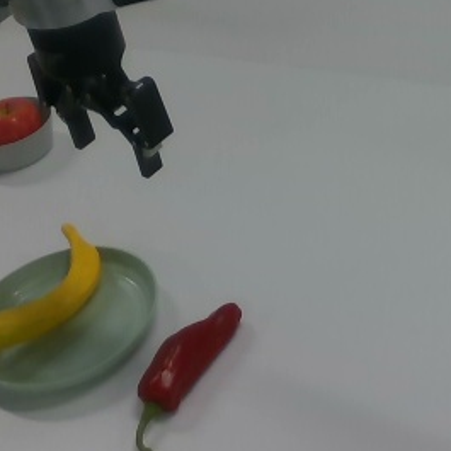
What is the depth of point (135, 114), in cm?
87.9
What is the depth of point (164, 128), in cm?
90.3
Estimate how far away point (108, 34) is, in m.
0.869
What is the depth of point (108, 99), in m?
0.896
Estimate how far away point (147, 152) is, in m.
0.916
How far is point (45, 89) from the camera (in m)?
0.956
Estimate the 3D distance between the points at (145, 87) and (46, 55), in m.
0.086
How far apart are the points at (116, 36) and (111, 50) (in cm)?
1.4
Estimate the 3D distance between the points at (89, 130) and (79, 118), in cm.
2.0
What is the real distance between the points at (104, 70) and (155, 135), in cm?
7.1
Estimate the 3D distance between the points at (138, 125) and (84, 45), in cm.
8.3
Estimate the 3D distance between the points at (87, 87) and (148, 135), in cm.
7.2
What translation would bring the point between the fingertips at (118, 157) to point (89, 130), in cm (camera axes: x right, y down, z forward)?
-3.2, -2.5, 2.1
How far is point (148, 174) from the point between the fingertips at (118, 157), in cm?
5.0
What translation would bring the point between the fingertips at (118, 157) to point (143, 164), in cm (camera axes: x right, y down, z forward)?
3.1, 0.5, -4.2
